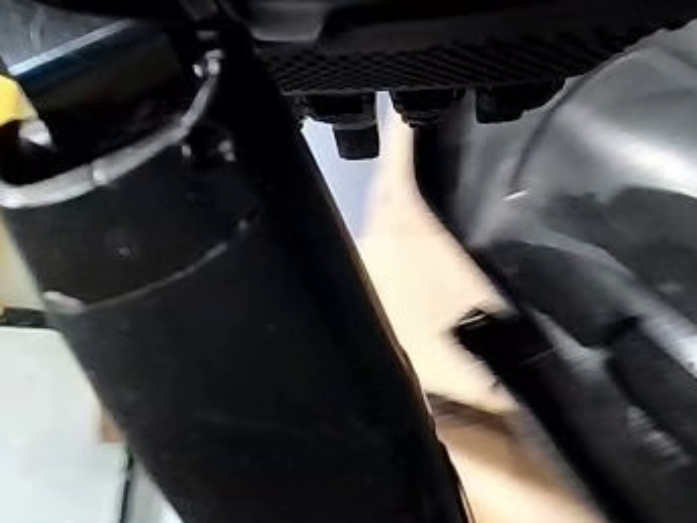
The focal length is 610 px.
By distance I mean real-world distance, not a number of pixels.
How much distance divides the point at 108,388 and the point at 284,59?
40 mm

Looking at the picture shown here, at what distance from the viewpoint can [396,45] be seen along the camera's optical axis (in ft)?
0.202

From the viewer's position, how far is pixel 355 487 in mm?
78

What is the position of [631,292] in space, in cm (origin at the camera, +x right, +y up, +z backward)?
(8.1, -0.9, -17.7)

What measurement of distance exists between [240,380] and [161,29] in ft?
0.121

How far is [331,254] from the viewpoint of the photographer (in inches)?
2.70

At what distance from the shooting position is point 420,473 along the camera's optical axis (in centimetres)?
8.1

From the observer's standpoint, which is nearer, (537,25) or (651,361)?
(537,25)

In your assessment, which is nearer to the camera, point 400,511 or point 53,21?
point 53,21

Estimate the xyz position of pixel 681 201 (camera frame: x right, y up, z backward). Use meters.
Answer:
(0.092, 0.017, -0.169)

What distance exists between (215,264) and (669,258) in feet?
0.491

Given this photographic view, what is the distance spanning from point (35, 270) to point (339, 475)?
0.138ft

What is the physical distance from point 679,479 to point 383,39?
6.06 inches

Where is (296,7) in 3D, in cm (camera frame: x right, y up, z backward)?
(-0.5, 2.3, -5.6)

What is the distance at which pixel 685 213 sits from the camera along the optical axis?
0.553ft

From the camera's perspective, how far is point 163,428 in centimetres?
7.0

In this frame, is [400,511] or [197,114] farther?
[400,511]

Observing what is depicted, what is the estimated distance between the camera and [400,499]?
0.080m

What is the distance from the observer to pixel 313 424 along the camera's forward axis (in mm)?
72

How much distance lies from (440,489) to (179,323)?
0.045 metres

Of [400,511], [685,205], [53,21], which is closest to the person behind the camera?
[53,21]

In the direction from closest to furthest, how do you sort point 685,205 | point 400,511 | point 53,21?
point 53,21 < point 400,511 < point 685,205

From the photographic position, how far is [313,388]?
71 millimetres
